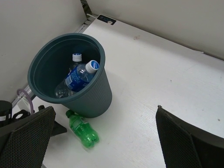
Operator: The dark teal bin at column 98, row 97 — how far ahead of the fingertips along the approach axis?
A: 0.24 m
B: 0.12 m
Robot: A: 0.24 m
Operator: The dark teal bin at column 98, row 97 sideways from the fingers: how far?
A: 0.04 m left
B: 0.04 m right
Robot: A: 0.04 m left
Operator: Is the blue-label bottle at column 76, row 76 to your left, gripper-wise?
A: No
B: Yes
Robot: B: Yes
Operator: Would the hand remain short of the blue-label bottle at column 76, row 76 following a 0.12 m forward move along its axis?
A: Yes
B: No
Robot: A: Yes
